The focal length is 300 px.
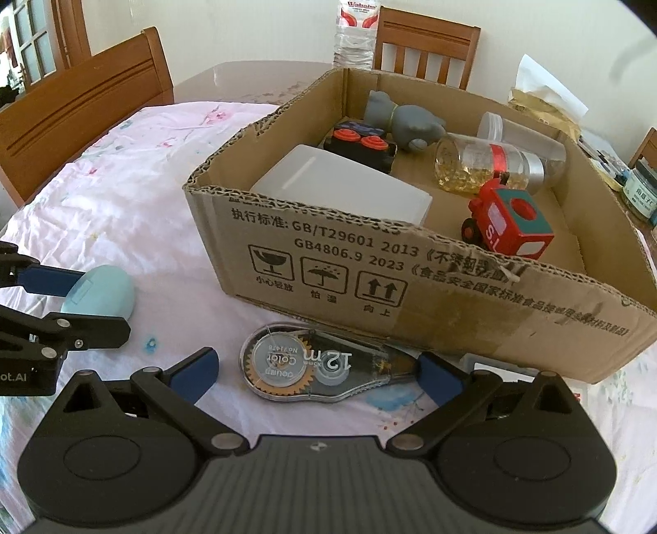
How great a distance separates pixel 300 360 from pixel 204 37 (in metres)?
1.520

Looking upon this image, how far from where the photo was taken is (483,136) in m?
0.235

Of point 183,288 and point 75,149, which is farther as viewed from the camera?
point 75,149

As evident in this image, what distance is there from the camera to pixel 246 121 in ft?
0.999

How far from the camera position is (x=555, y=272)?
8.6 cm

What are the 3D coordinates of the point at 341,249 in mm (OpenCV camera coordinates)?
(8, -12, 112)

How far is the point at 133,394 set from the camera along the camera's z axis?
74 millimetres

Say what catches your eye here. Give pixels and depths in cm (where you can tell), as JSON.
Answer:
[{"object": "open cardboard box", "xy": [329, 263], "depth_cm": 12.1}, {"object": "white plastic container", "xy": [341, 189], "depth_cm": 14.7}, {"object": "empty clear jar", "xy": [522, 136]}, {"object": "clear correction tape dispenser", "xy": [312, 368]}, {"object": "red toy train", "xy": [509, 222], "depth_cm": 12.9}]

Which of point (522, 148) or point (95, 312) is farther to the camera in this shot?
point (522, 148)

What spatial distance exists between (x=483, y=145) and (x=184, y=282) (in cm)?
22.8

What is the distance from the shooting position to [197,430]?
5.8cm

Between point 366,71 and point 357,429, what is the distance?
30.8 centimetres

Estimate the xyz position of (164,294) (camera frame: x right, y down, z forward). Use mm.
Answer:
(-95, 7, 172)

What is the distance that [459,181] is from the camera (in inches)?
7.90

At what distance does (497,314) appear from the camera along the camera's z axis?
0.110 meters

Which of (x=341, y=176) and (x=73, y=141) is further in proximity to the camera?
(x=73, y=141)

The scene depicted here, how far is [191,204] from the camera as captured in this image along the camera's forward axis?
11.8 centimetres

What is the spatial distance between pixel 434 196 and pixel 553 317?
0.137 meters
